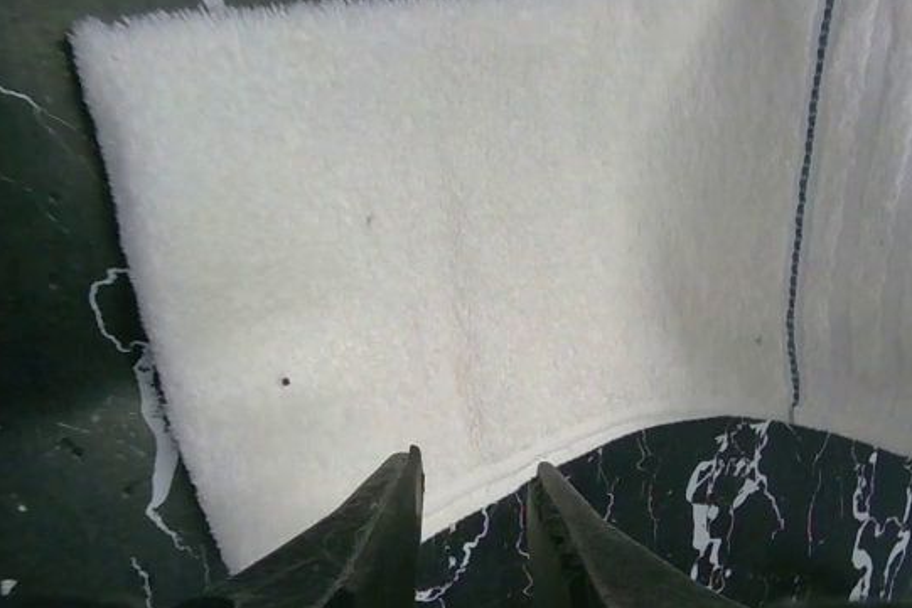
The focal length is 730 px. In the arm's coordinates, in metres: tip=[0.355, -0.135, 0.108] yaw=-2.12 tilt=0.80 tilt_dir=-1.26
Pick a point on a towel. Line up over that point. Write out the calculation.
Towel: at (536, 218)
Going straight down, the gripper lands at: (320, 372)
Error right in the picture ≈ 0.075 m
Error up in the picture ≈ 0.041 m
Picture right, in the arm's axes = (cos(yaw), sin(yaw)) = (cos(-2.12), sin(-2.12)) = (-0.522, -0.853)
Picture up, in the arm's axes = (-sin(yaw), cos(yaw)) = (0.853, -0.522)
Move = error right × picture right + error up × picture up = 0.075 × (-0.522, -0.853) + 0.041 × (0.853, -0.522) = (-0.004, -0.085) m
New position = tip + move = (0.355, -0.135) + (-0.004, -0.085) = (0.351, -0.220) m
Length of the move = √((-0.004)² + (-0.085)²) = 0.085 m
Lined up to begin with (within 0.02 m)? 0.085 ≥ 0.02, so no
